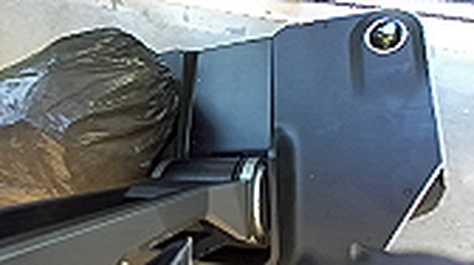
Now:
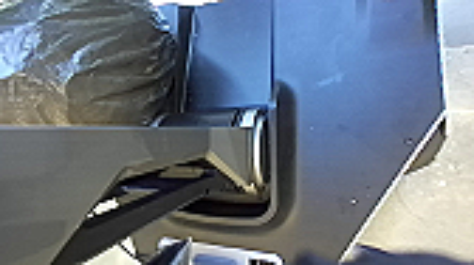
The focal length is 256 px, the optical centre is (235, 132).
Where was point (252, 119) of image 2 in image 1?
[252, 170]
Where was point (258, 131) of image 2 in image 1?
[257, 181]
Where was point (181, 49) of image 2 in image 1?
[184, 93]
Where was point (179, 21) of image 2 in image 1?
[184, 65]
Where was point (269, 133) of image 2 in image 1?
[269, 182]
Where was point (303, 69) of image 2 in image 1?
[302, 117]
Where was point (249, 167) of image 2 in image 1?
[249, 221]
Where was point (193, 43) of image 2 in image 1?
[196, 88]
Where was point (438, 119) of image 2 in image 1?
[435, 172]
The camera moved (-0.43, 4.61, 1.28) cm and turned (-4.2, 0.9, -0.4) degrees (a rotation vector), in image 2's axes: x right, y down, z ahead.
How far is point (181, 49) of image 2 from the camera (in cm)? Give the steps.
In image 1: (184, 93)
Lens distortion: small
Without the rotation = (184, 93) rotated by (4.2, -0.9, 0.4) degrees = (179, 73)
Disparity in y = 73 - 49 = 24 px
Pixels from centre = 73 - 132 = -59 px
Depth = (focal length * move down - pixels from centre * move ahead) / disparity = (256 * 4.61 - (-59) * 1.28) / 24 = (1180.16 - (-75.52)) / 24 = 1255.68 / 24 = 52.3 cm
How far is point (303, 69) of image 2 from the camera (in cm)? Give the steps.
In image 1: (302, 117)
Lens distortion: small
Without the rotation = (302, 117) rotated by (4.2, -0.9, 0.4) degrees = (298, 99)
Disparity in y = 99 - 69 = 30 px
Pixels from centre = 99 - 132 = -33 px
Depth = (focal length * move down - pixels from centre * move ahead) / disparity = (256 * 4.61 - (-33) * 1.28) / 30 = (1180.16 - (-42.24)) / 30 = 1222.4 / 30 = 40.7 cm
